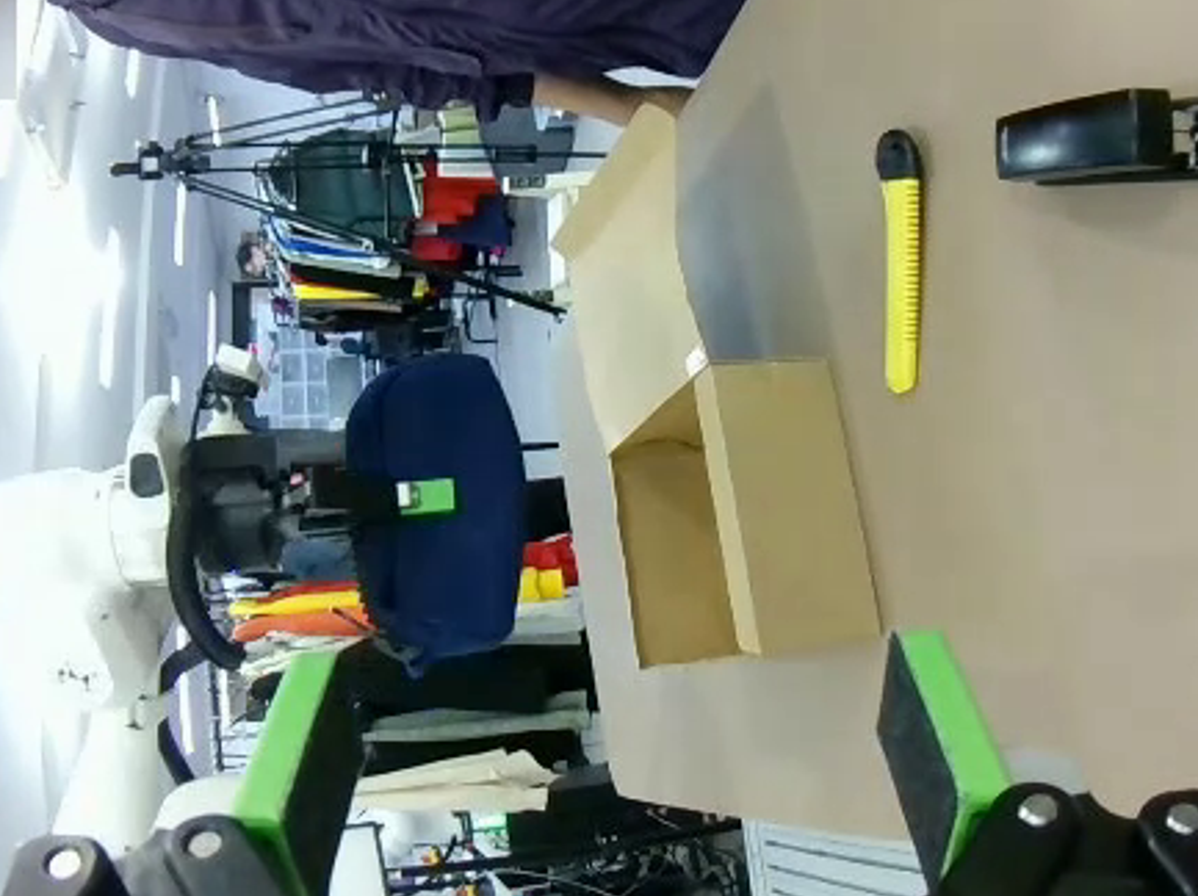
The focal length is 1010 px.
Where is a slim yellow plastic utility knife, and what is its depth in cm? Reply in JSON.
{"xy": [897, 153], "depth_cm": 51.8}
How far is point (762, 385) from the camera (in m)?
0.611
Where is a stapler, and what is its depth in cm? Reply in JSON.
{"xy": [1138, 134], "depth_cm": 31.0}
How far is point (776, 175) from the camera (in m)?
0.690
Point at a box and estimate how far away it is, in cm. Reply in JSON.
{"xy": [726, 452], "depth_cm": 58.9}
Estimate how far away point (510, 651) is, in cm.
218.7
